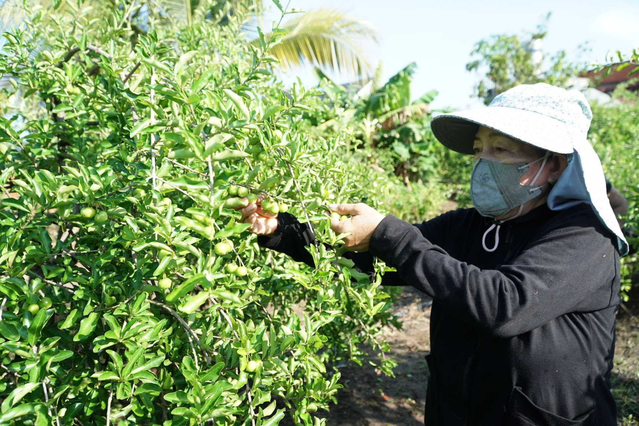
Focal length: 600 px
How much length does the wide-brim floral hat at (545, 133) have?
a) 18.3 inches
b) 9.0 inches
Answer: a)
The jacket sleeve at (510, 286) — how wide is it in reality?
a) 3.4 inches
b) 7.1 inches
c) 1.6 inches
d) 0.8 inches
Answer: b)
Is the wide-brim floral hat at (545, 133)'s width bigger than 20 inches?
a) Yes
b) No
Answer: b)
Q: distance between the wide-brim floral hat at (545, 133) and the hat neck flap at (586, 189)?
a) 5.7 inches
b) 3.6 inches
Answer: a)
